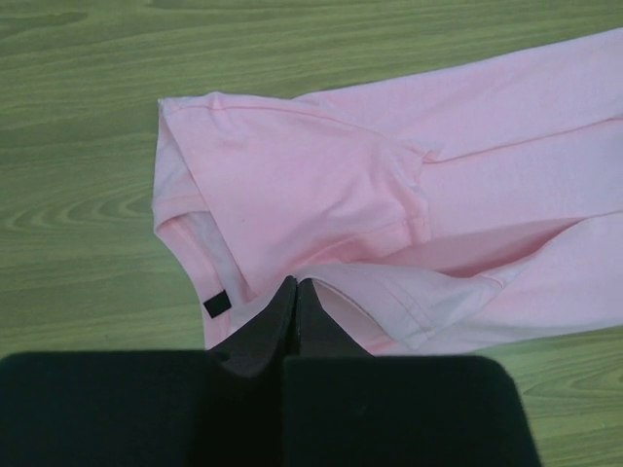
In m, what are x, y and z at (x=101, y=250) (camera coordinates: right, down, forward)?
(-0.180, 0.010, 0.321)

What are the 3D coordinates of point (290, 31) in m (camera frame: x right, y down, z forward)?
(-0.020, -0.178, 0.324)

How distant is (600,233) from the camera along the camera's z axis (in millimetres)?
340

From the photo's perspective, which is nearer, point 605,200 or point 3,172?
point 3,172

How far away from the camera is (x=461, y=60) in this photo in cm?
33.2

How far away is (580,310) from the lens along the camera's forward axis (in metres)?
0.338

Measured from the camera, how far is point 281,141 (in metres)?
0.319

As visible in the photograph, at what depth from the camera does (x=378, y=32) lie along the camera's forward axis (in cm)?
32.7

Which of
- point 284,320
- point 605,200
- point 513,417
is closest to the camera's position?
point 513,417

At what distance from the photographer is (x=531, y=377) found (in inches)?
13.47

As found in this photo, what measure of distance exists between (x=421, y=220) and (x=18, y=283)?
347mm

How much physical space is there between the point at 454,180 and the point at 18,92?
1.232 feet

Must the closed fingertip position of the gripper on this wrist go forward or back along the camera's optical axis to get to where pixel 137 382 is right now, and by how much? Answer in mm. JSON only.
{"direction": "back", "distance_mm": 117}

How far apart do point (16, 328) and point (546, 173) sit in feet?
1.569

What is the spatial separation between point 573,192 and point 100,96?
420mm

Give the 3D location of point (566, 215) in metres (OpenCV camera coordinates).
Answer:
(0.225, -0.021, 0.338)

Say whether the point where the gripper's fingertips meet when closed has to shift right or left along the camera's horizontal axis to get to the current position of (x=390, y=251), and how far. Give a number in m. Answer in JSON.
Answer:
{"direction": "right", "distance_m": 0.072}

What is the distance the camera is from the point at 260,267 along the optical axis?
0.320m

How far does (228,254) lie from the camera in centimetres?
32.0

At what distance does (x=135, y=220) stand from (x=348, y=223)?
18.1 centimetres

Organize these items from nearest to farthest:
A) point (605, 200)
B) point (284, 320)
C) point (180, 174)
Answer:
point (284, 320)
point (180, 174)
point (605, 200)

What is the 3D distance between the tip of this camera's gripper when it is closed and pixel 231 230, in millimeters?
183

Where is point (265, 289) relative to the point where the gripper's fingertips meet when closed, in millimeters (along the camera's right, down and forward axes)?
(-35, 26, 171)

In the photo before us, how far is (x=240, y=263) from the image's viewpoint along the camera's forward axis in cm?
31.9
